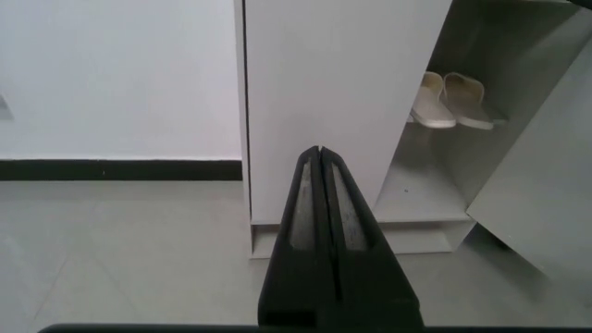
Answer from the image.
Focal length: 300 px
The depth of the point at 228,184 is 82.7 centimetres.
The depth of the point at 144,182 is 81.0 centimetres.
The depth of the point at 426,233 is 73.5 centimetres.
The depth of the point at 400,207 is 63.9 centimetres.
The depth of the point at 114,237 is 68.8 centimetres.
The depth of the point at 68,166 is 76.1 centimetres.
